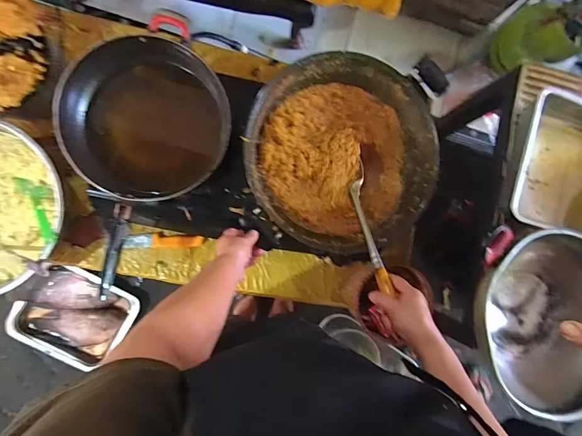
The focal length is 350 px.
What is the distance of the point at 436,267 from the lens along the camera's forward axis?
3.791ft

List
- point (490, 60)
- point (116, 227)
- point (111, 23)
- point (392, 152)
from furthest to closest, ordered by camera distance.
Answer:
1. point (490, 60)
2. point (111, 23)
3. point (392, 152)
4. point (116, 227)

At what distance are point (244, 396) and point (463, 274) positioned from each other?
101.2 cm

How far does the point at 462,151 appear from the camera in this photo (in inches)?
48.66

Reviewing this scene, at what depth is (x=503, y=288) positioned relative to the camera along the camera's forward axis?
714 mm

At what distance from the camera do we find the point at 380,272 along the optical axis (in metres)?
0.60

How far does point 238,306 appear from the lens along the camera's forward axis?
1194 millimetres

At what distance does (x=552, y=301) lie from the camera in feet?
2.42

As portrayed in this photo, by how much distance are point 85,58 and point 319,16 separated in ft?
2.65

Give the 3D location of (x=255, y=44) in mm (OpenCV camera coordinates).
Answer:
(-122, -595, 1204)

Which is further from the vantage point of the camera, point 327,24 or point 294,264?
point 327,24

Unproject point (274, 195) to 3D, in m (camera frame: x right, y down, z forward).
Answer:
(-0.034, -0.047, 0.737)

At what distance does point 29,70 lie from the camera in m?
0.70

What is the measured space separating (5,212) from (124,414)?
792 millimetres

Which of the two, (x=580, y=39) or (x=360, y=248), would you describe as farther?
(x=580, y=39)

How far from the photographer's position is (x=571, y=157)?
798 mm

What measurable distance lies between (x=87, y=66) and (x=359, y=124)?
560 millimetres

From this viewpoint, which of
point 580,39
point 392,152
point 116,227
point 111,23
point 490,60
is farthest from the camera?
point 490,60

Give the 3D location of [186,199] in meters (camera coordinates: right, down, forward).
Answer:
(-0.243, -0.043, 0.815)

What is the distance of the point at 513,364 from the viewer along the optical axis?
2.299 feet

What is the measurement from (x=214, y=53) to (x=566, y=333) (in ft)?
3.01

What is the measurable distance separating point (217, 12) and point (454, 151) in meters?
0.95

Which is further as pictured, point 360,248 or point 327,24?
point 327,24
